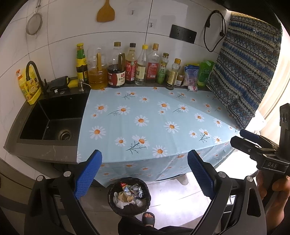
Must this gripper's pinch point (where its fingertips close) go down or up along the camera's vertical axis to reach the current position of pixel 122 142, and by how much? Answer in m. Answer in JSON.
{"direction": "down", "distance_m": 0.044}

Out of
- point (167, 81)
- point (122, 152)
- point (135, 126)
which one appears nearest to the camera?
point (122, 152)

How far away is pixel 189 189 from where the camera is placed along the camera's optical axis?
3.449 feet

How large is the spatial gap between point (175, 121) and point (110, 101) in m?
0.330

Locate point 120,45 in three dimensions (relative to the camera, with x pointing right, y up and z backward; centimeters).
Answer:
(-13.6, 42.0, -50.6)

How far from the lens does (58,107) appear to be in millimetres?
558

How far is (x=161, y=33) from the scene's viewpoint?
48.9 centimetres

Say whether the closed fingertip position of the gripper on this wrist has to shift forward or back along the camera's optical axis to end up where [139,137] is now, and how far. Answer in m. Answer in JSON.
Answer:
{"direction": "forward", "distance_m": 0.284}

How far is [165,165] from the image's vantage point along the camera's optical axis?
466 mm

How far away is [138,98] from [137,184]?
50.6 cm

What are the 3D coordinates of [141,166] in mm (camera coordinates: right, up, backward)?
(-18, -180, -416)

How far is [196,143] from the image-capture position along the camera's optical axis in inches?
16.92

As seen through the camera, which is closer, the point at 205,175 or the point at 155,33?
the point at 205,175

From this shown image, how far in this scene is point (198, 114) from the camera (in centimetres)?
55.0

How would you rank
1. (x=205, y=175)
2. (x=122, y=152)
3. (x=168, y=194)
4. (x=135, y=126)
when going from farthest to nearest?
(x=168, y=194) > (x=135, y=126) > (x=122, y=152) > (x=205, y=175)

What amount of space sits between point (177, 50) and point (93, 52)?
49.4 centimetres

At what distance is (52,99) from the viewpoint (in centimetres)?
50.3

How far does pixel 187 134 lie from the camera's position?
455 millimetres

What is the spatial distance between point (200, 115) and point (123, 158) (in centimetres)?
44.6

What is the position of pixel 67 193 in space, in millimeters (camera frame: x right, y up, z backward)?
(-52, -48, -49)

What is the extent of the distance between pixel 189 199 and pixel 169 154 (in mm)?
1056

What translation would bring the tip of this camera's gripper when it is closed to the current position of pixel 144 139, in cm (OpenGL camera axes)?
(-0.4, -3.6, -28.0)

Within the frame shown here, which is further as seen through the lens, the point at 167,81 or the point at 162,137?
the point at 167,81

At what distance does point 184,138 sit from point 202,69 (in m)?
0.550

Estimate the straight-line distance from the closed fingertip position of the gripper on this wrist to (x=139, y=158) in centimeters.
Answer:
24.8

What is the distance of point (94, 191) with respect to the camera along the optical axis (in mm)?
887
